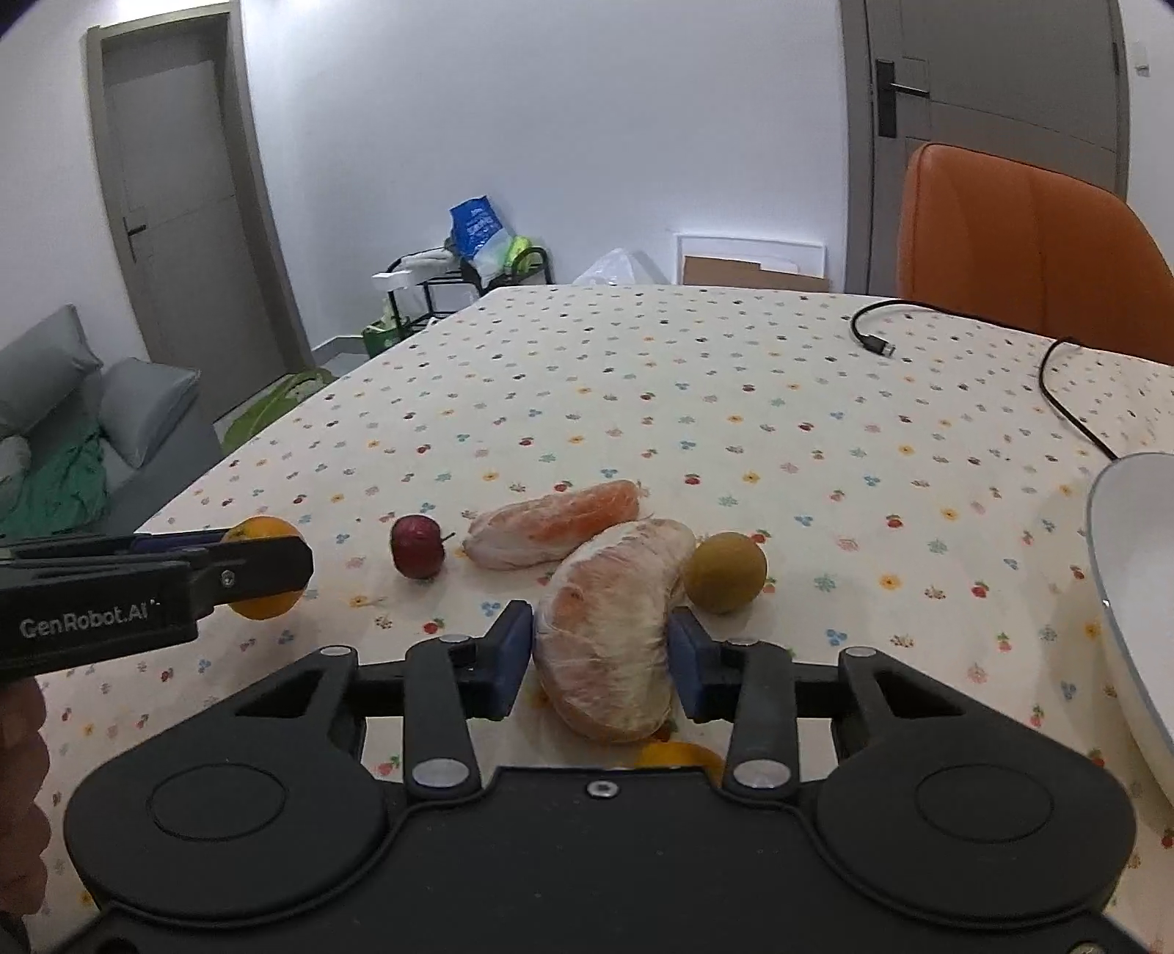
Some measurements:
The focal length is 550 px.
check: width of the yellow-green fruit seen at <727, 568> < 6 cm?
Yep.
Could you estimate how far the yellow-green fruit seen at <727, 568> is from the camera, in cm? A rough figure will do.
17 cm.
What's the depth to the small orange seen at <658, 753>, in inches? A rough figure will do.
5 in.
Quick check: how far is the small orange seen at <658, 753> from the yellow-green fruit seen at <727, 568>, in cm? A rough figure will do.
7 cm.
